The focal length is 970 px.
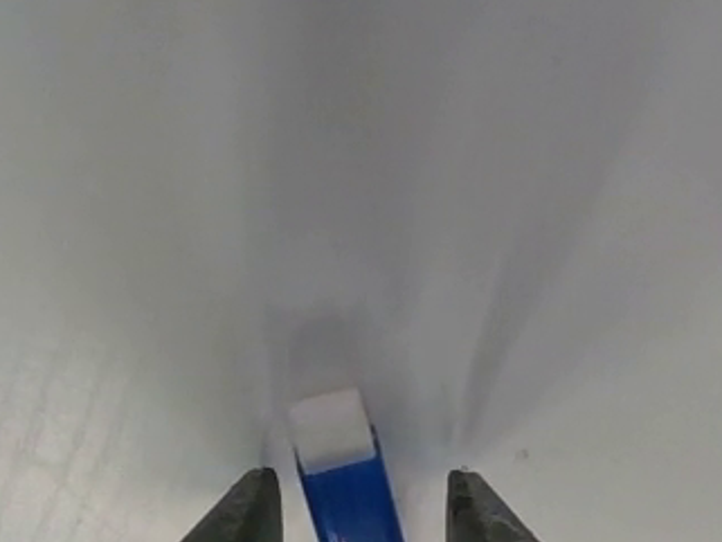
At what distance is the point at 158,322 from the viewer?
0.143 metres

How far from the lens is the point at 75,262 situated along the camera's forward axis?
5.48 inches

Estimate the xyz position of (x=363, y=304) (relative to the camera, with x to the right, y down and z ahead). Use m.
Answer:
(0.000, 0.005, 0.146)

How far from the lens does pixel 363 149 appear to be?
140mm

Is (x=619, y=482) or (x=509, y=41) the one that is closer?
(x=509, y=41)

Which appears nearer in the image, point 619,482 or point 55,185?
point 55,185

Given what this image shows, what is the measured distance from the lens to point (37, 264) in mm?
139

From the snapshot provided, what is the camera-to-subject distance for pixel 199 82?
0.135 m

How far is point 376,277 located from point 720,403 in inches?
2.44

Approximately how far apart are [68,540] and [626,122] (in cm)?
10.7

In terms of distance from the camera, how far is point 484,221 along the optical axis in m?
0.144

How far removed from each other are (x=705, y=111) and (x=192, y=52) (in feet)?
0.242

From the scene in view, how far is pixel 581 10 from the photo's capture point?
13.8 centimetres

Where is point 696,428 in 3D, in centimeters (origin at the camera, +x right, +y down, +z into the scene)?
(5.6, 2.6, 15.8)

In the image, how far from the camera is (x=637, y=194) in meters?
0.146

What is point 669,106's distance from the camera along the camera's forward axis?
14.3 centimetres

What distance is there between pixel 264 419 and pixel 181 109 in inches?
1.89

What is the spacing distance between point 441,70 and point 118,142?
4.6 centimetres

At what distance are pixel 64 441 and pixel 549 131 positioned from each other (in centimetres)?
8.6

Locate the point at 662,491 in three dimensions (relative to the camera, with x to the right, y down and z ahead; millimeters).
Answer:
(51, 38, 161)
